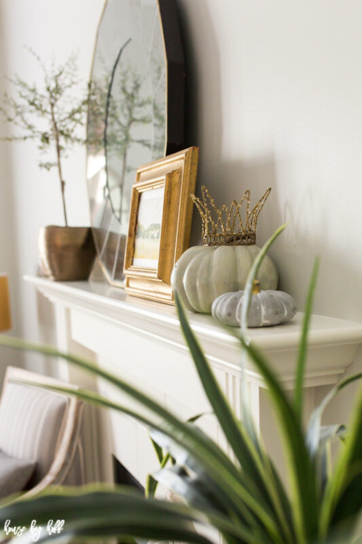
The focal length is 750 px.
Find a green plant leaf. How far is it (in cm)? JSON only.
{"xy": [303, 344], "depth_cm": 90.8}
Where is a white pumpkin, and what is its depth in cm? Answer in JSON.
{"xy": [217, 273], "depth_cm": 134.5}
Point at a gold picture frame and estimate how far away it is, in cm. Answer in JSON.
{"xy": [159, 224], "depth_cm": 162.8}
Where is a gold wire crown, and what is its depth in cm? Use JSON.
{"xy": [228, 219], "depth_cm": 140.1}
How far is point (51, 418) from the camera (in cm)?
241.9
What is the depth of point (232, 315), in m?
1.228
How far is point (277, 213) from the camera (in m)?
1.403
